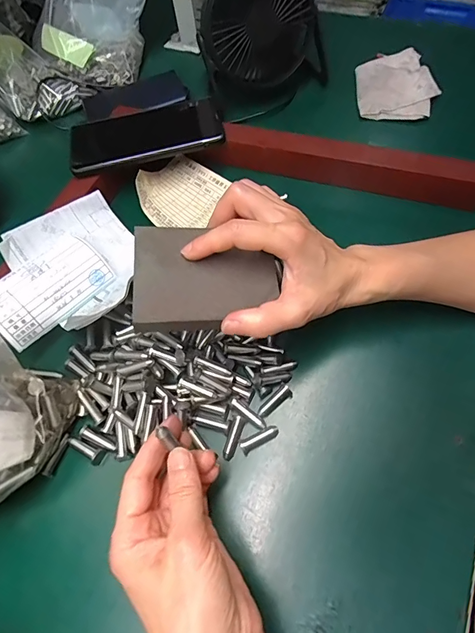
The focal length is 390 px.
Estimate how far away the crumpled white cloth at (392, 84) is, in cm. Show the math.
Opposite edges: (355, 90), (441, 90)
Real size: about 10.2 cm
Size in the image = 441 - 355 = 86 px
Distance = focal length * real size / size in the image = 390 * 10.2 / 86 = 46.3 cm
